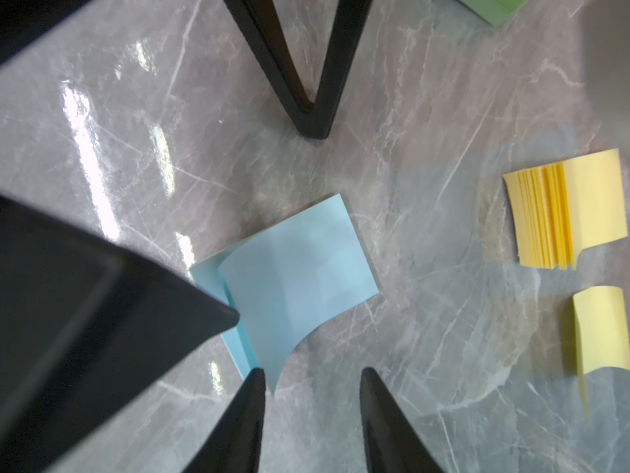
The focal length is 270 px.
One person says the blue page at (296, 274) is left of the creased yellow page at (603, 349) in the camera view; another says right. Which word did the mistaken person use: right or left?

right

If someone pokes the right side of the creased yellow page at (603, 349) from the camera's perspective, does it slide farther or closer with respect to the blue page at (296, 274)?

closer

